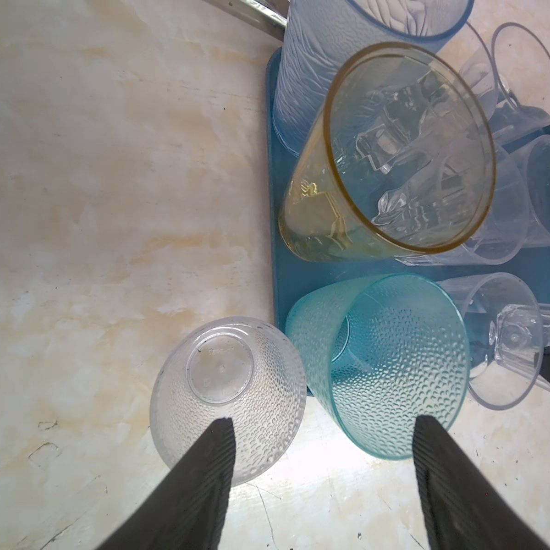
How far sideways must you move the gripper to be aligned with the teal-blue tray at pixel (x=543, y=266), in millimeters? A rough figure will do. Number only. Positive means right.
+270
What's the camera depth reading for the frosted tumbler at pixel (x=376, y=331), in millimeters? A rough figure will do. Number only.
219
Does reaching the frosted tumbler at pixel (x=376, y=331) mean moving the hand left or right?
right
how far forward along the tool axis is the teal-blue tray relative to the finger tips
In millimeters, please. A rough figure will do. Number only.
268
